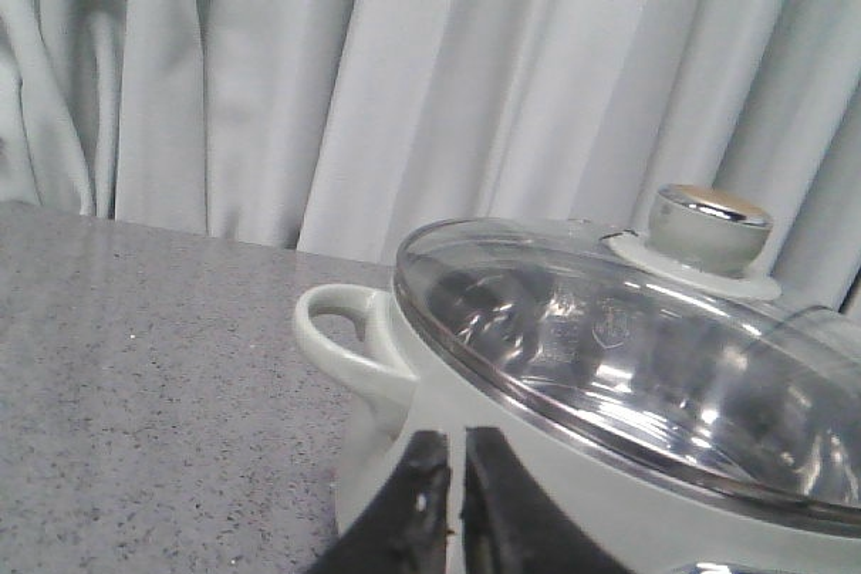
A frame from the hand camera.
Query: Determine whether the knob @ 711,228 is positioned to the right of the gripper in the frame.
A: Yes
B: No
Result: A: Yes
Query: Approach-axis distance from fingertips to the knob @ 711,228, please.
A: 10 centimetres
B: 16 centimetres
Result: B: 16 centimetres
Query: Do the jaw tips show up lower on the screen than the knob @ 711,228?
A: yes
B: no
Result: A: yes
